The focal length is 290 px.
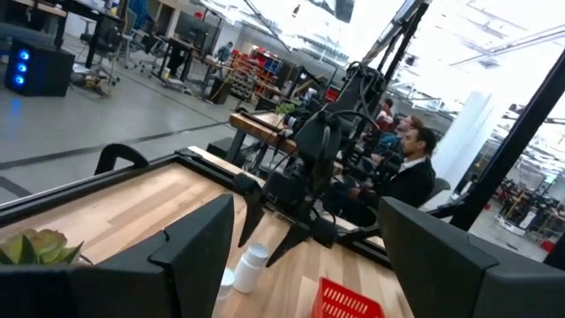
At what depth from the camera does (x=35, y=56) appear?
2701 mm

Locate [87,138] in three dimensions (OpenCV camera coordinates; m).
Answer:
(-1.780, -0.212, 2.567)

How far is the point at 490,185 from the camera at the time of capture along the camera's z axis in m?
0.645

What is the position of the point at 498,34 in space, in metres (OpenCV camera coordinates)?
(2.819, -1.669, 3.726)

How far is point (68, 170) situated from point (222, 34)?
380.8cm

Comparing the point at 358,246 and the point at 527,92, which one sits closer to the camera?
the point at 358,246

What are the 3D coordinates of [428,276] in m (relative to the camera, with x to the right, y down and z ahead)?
(0.039, 0.031, 0.077)

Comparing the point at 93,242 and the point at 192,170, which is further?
the point at 192,170

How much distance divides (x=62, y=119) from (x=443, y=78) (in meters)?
4.864

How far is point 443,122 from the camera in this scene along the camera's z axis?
4445 mm

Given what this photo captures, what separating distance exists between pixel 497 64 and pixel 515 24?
58.6 centimetres

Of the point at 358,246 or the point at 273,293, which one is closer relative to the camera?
the point at 273,293

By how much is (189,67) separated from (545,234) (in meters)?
5.621

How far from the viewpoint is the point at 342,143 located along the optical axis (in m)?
0.468

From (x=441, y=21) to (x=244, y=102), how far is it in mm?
3114

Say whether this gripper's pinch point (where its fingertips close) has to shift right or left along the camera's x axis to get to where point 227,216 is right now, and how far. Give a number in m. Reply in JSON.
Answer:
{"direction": "left", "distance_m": 0.029}

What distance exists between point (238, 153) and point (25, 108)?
221.0cm

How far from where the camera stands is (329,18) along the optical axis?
4638 millimetres

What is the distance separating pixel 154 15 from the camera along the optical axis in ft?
14.970

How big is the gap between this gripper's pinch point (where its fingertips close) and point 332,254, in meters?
0.615

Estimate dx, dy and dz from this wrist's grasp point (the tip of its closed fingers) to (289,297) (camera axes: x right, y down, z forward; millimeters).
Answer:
(-2, 210, 372)

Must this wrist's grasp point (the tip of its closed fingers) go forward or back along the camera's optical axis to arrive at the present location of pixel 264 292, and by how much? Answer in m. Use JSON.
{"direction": "forward", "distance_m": 0.356}

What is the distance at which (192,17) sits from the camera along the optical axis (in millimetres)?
4655

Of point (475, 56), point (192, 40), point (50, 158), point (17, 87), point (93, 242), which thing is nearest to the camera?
point (93, 242)

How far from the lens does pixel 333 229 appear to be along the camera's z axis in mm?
428

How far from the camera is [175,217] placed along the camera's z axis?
1.805 ft

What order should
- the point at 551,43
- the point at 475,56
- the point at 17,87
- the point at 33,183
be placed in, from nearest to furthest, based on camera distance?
the point at 33,183 < the point at 17,87 < the point at 551,43 < the point at 475,56
